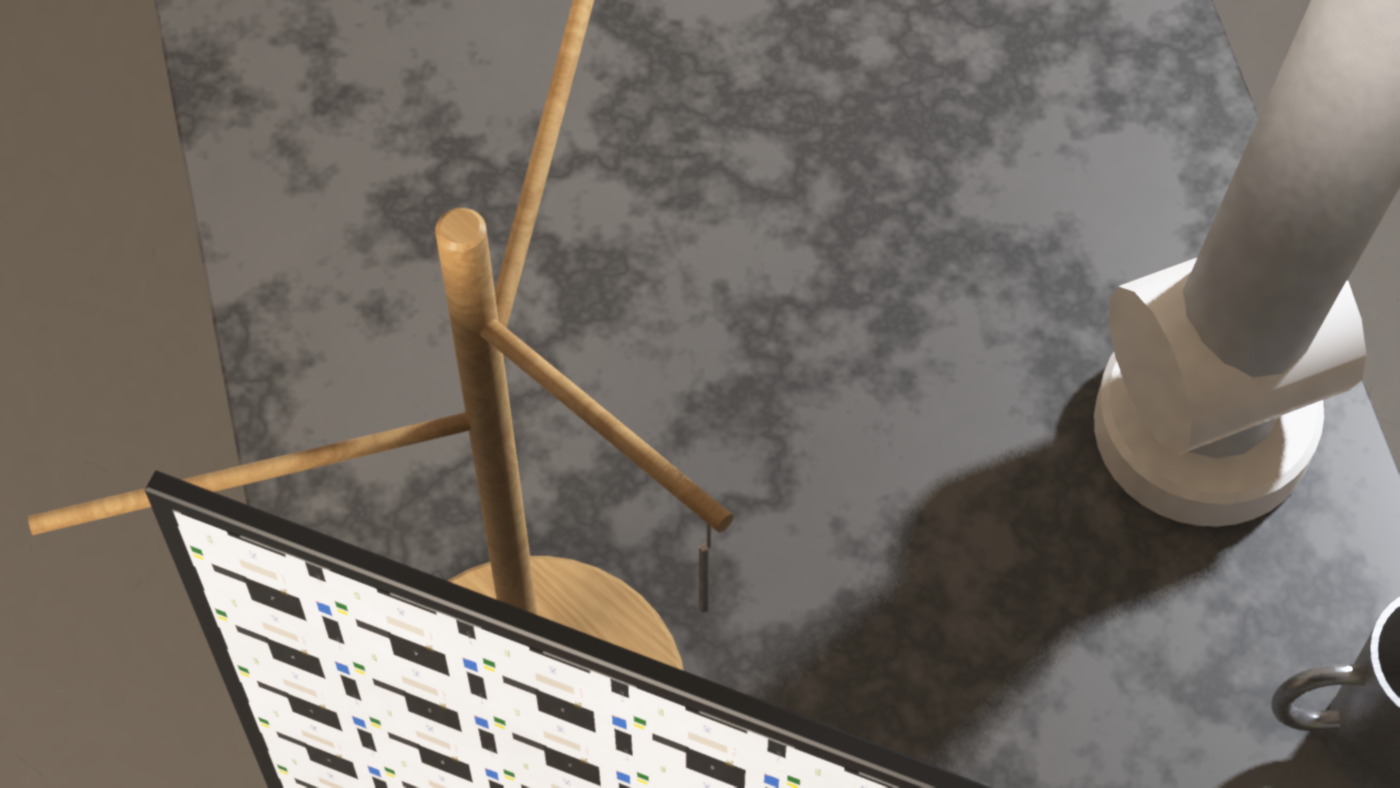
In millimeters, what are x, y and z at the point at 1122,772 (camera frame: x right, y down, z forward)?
(207, 185, 1357)

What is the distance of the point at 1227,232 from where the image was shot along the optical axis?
1228mm

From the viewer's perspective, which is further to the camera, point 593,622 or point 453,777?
point 593,622

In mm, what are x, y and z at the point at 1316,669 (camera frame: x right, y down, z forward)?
(286, 128, 1289)

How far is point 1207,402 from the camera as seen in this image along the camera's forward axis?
1312mm

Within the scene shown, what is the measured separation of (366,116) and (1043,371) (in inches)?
15.67

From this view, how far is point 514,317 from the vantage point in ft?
4.84

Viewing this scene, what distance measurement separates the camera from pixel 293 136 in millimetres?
1526

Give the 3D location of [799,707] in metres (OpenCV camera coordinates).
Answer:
(0.049, 0.155, 1.373)

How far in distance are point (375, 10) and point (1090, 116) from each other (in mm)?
405

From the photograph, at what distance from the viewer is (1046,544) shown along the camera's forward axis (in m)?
1.41

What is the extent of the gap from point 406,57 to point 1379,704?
2.103ft

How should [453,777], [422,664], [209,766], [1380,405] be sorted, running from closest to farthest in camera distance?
[422,664] → [453,777] → [209,766] → [1380,405]

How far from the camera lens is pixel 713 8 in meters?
1.56

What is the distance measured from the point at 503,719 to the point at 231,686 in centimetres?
14.7

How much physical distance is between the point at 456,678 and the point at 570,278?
1.839ft

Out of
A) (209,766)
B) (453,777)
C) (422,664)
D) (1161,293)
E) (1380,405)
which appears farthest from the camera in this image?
(1380,405)

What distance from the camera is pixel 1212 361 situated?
130.7cm

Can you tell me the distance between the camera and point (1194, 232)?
4.914 feet

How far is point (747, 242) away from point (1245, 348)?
1.028 ft

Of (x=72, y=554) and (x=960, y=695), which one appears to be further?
(x=72, y=554)

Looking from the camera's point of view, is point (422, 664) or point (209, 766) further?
point (209, 766)

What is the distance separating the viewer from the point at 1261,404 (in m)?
1.33
